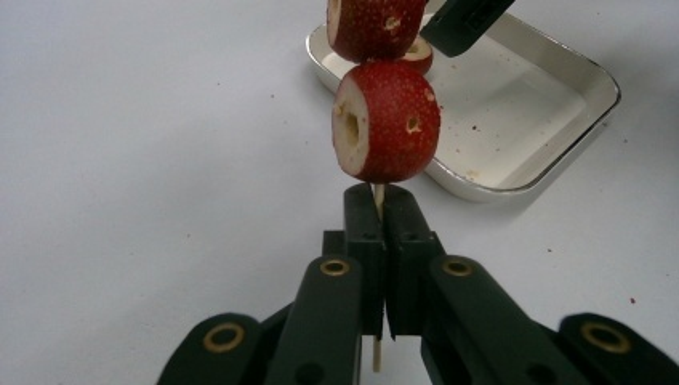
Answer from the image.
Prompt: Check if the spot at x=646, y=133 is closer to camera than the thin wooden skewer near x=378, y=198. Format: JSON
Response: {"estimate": false}

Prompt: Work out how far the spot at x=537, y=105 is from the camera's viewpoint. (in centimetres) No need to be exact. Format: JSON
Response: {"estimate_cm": 21}

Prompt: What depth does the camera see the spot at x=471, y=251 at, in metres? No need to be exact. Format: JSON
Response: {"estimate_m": 0.15}

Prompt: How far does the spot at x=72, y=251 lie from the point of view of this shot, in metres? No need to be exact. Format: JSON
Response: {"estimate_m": 0.14}

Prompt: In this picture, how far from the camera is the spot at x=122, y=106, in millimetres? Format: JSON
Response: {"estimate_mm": 183}

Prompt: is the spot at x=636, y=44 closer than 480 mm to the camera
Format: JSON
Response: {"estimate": true}

